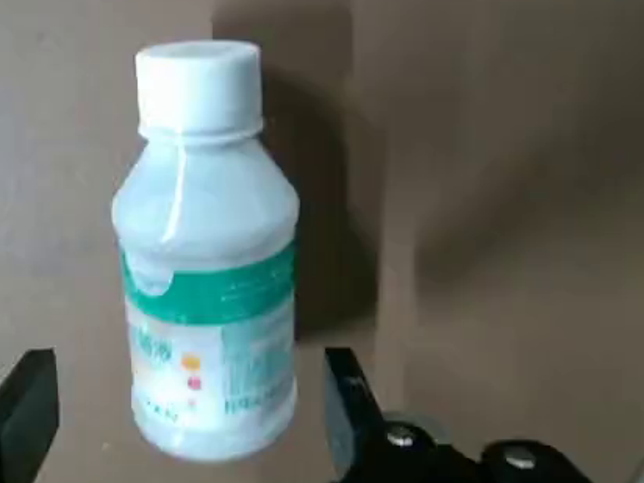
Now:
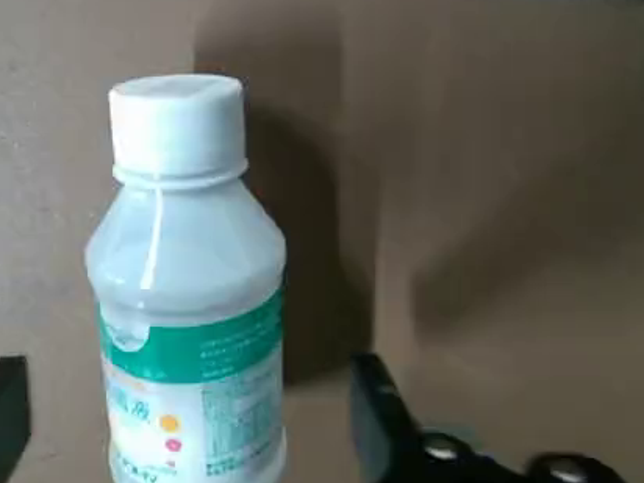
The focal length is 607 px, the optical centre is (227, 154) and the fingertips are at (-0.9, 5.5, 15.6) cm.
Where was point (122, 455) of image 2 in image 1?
[145, 396]
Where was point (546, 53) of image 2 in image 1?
[545, 22]
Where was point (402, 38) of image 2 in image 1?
[409, 7]
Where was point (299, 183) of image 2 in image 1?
[309, 145]
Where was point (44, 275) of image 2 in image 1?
[68, 234]
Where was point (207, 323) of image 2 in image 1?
[227, 269]
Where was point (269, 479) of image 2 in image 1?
[282, 418]
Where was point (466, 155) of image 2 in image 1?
[468, 117]
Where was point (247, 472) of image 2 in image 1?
[262, 411]
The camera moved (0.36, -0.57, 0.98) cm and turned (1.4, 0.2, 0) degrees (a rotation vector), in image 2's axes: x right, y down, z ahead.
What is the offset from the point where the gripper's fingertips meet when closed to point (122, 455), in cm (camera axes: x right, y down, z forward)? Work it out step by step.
Match in image 1: (145, 396)
Lens distortion: small
Corrected for the turn = (145, 396) rotated by (-1.4, -0.2, 0) degrees = (142, 413)
Disparity in y = 413 - 455 = -42 px
Pixels from centre = 413 - 154 = 259 px
Depth = (focal length * move down - pixels from centre * move ahead) / disparity = (607 * (-0.57) - 259 * 0.98) / (-42) = (-345.99 - 253.82) / (-42) = -599.81 / (-42) = 14.3 cm
Right of the camera = (x - centre x) * depth / focal length = (122 - 227) * 14.3 / 607 = -2.5 cm
Down from the camera = (y - centre y) * depth / focal length = (455 - 154) * 14.3 / 607 = 7.1 cm
From the fingertips = (right, down, depth) - fingertips = (-2.5, 7.1, 14.3) - (-0.9, 5.5, 15.6) = (-1.6, 1.6, -1.3) cm
Between the fingers? maybe
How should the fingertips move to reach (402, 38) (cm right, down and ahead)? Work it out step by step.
Match in image 1: (409, 7)
Lens distortion: small
Corrected for the turn = (409, 7) rotated by (-1.4, -0.2, 0) degrees = (406, 23)
Disparity in y = 23 - 38 = -15 px
Pixels from centre = 23 - 154 = -131 px
Depth = (focal length * move down - pixels from centre * move ahead) / disparity = (607 * (-0.57) - (-131) * 0.98) / (-15) = (-345.99 - (-128.38)) / (-15) = -217.61 / (-15) = 14.5 cm
Right of the camera = (x - centre x) * depth / focal length = (402 - 227) * 14.5 / 607 = 4.2 cm
Down from the camera = (y - centre y) * depth / focal length = (38 - 154) * 14.5 / 607 = -2.8 cm
From the fingertips = (right, down, depth) - fingertips = (4.2, -2.8, 14.5) - (-0.9, 5.5, 15.6) = (5.1, -8.3, -1.1) cm
Between the fingers? no
